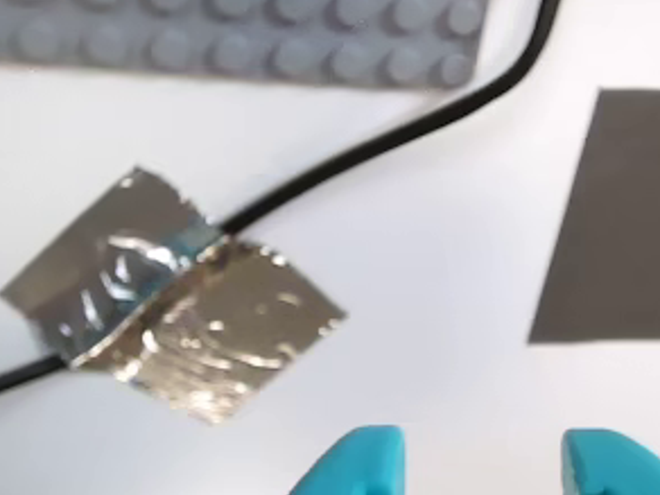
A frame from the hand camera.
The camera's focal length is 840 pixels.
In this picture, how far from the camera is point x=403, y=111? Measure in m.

Approximately 0.127 metres

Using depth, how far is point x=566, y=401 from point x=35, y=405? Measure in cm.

Approximately 10.0 centimetres

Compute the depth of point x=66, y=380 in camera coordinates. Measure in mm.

Approximately 144 millimetres

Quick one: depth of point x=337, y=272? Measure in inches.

Approximately 5.6 inches

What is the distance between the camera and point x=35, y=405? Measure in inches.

Approximately 5.8 inches

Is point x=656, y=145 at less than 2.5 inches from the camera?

No

